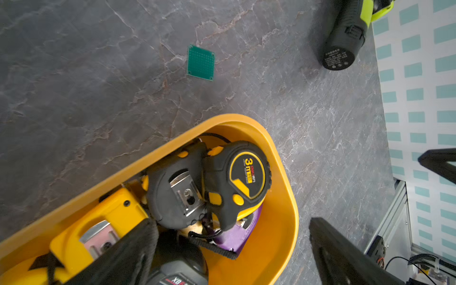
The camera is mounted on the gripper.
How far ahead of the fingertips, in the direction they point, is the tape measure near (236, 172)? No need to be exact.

0.05 m.

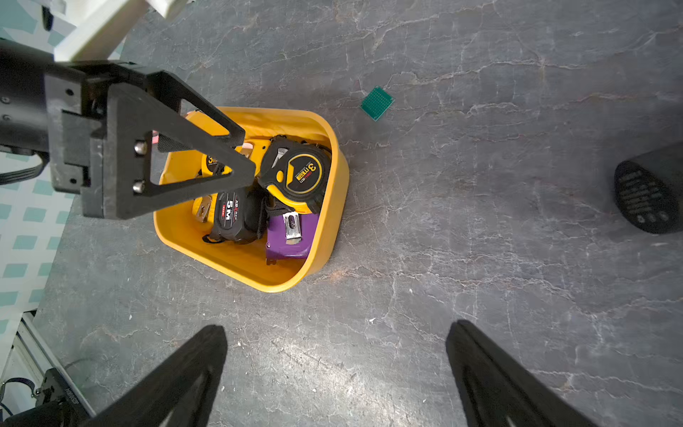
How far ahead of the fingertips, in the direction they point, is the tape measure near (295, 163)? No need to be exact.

0.18 m.

